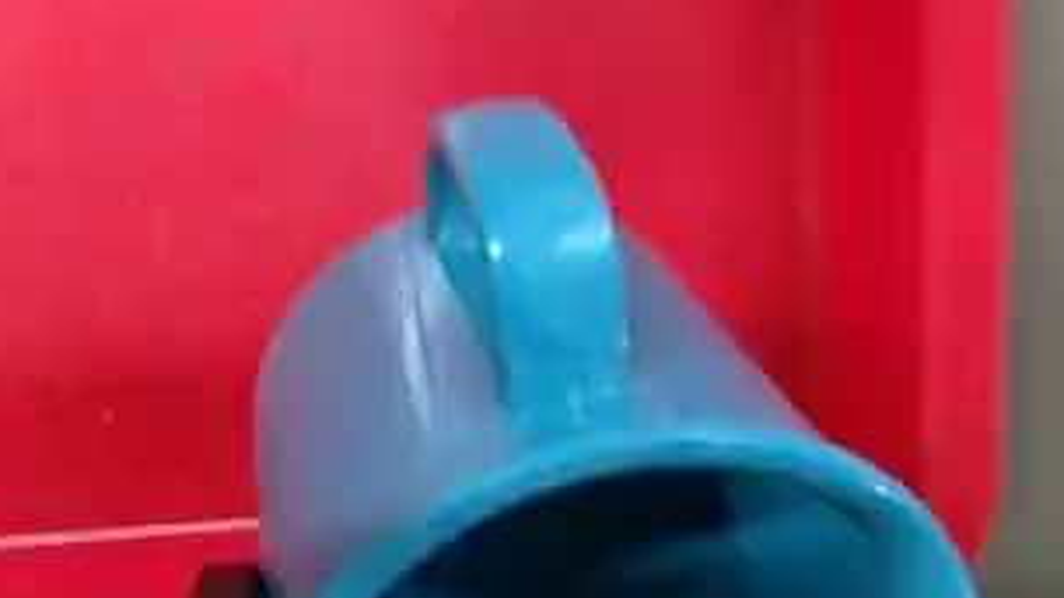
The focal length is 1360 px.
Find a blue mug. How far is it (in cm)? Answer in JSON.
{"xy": [516, 445], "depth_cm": 12.1}
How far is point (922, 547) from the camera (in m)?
0.132
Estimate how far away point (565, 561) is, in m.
0.191
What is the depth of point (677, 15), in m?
0.247
